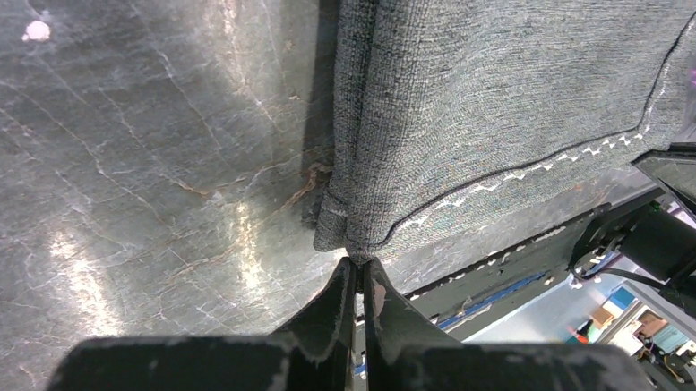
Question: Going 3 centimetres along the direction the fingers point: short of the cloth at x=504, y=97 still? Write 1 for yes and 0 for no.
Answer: 1

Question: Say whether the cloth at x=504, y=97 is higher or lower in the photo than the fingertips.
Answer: higher

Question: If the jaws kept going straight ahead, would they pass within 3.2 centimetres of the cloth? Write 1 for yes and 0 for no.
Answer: 0

